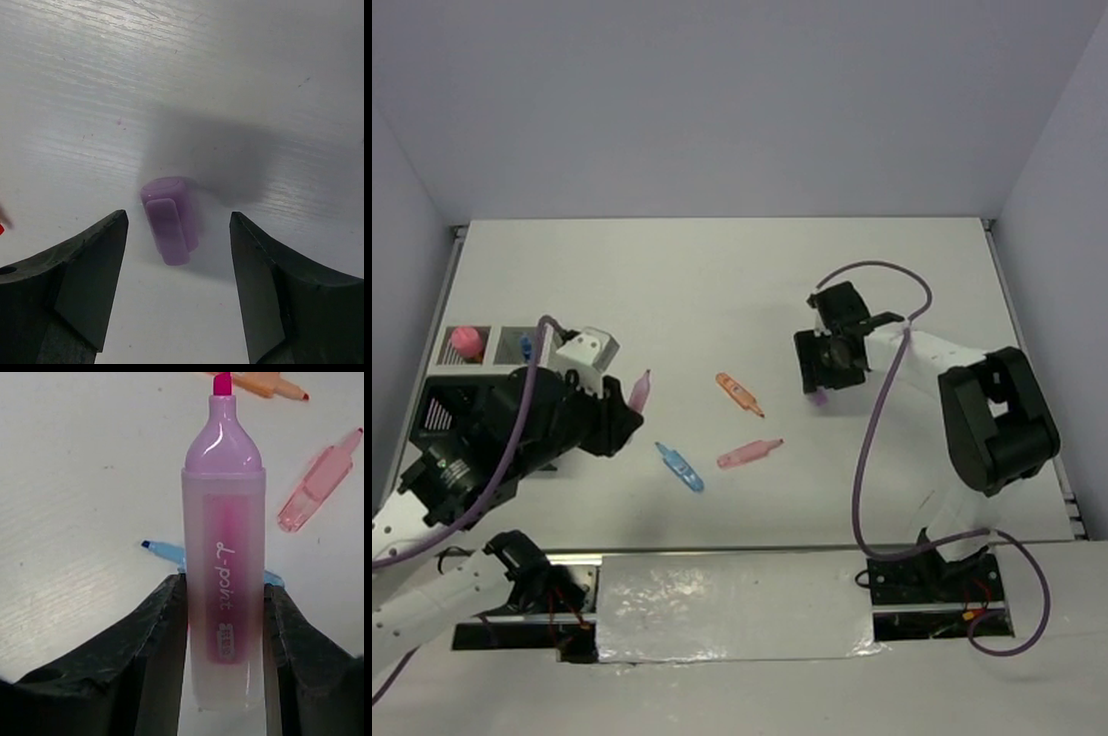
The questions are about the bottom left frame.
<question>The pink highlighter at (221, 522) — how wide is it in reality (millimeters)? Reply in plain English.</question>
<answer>About 23 millimeters across.</answer>
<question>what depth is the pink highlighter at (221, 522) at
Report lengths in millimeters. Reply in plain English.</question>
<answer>Its depth is about 130 millimeters.</answer>
